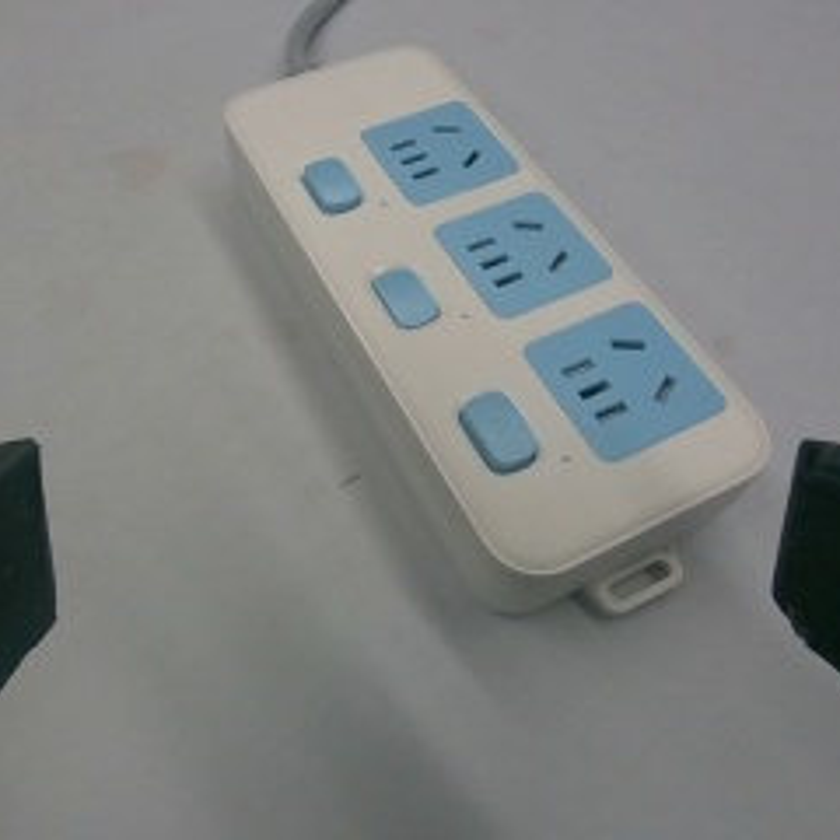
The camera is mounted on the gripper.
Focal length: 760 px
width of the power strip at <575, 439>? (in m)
About 0.075 m
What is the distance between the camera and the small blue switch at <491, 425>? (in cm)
About 16.1 cm
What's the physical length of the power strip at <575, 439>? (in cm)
About 17.4 cm
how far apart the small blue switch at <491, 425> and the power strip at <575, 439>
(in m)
About 0.018 m
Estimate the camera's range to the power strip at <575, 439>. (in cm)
About 16.1 cm
